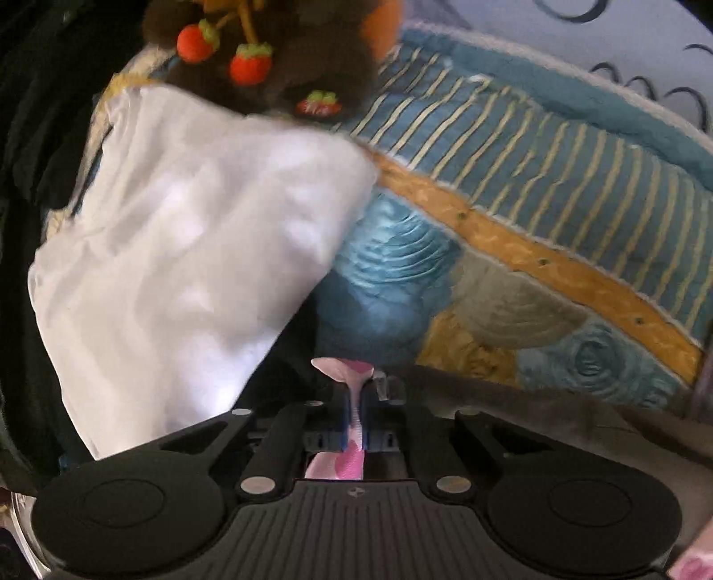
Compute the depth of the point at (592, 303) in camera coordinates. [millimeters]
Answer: about 139 mm
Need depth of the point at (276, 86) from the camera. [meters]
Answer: about 0.171 m
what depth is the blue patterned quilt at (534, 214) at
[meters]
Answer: about 0.167 m
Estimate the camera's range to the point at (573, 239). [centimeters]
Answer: about 15.2 cm
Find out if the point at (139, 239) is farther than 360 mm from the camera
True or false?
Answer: false
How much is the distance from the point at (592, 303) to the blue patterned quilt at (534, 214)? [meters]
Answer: about 0.062 m
